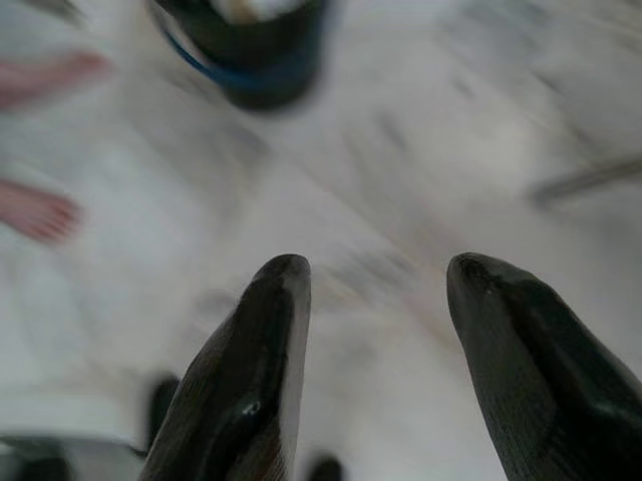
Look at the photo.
From where this photo was taken, how far away is the spot at pixel (325, 460)?
=> approximately 62.9 cm
What's the range from the camera to the spot at pixel (81, 241)?
=> approximately 79.8 cm
Quick one: depth of the spot at pixel (269, 273)?
=> approximately 7.9 cm
Measure the spot at pixel (261, 159) to the spot at pixel (81, 241), straight line.
=> approximately 38.5 cm
If I'm looking through this camera, how far away is the spot at pixel (594, 155)?
=> approximately 78.9 cm
In this picture, how far from the camera is the spot at pixel (551, 173)?
=> approximately 78.3 cm
